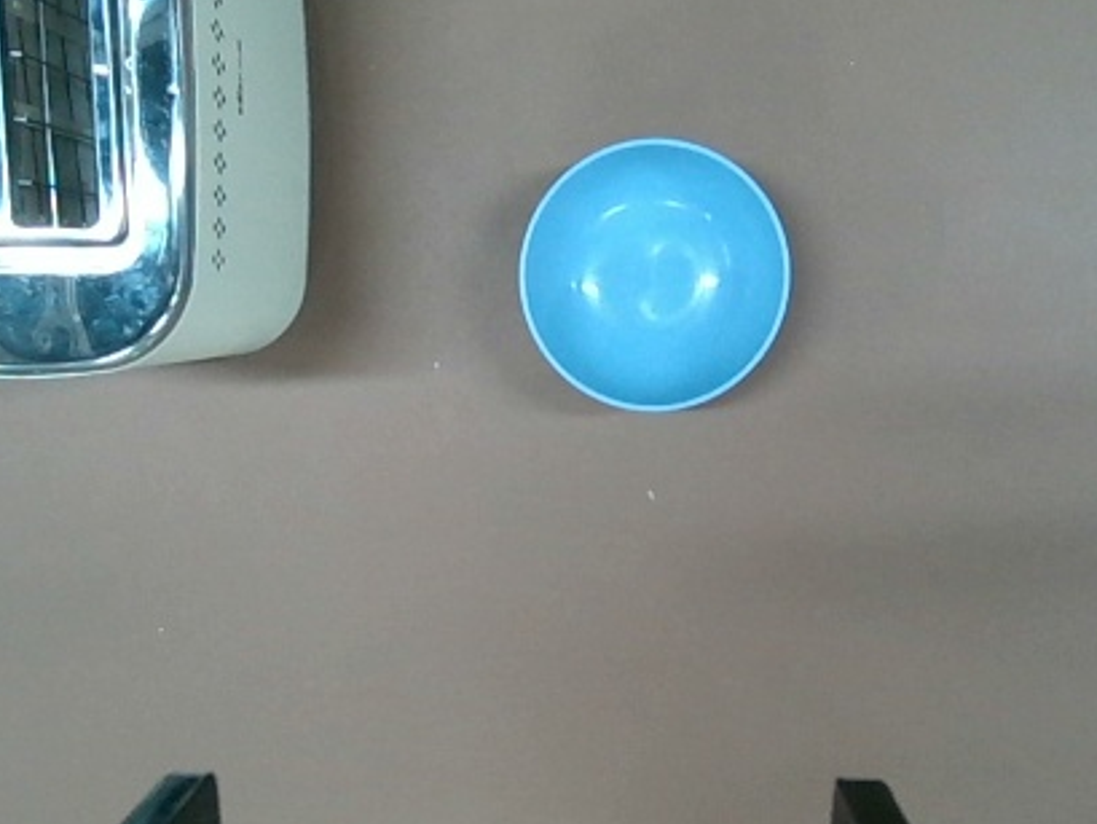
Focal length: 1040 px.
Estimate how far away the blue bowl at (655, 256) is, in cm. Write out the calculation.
Real span ≈ 13.7 cm
Edges: (655, 140), (655, 409)
Span in the image = 409 - 140 = 269 px
Depth = focal length * real span / span in the image = 1040 * 13.7 / 269 = 53.0 cm
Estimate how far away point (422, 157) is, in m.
0.57
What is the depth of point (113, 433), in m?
0.59
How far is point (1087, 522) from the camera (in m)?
0.58
